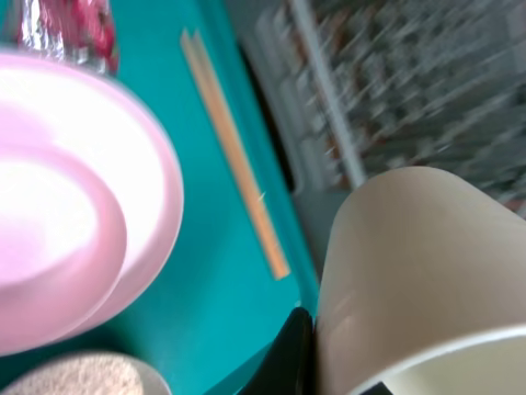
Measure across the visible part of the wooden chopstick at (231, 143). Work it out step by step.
Actual size ≈ 24.2 cm
Endpoints: (187, 31), (284, 276)
Size in the image = √((284 − 187)² + (276 − 31)²) = 264 px
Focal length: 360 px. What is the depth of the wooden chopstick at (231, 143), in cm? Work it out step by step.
Distance from the camera = focal length × actual size / size in the image = 360 × 24.2 / 264 = 33.0 cm
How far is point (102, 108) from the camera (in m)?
0.249
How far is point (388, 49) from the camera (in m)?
0.436
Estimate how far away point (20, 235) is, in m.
0.230
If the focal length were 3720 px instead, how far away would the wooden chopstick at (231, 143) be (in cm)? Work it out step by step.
Distance from the camera = focal length × actual size / size in the image = 3720 × 24.2 / 264 = 341.0 cm
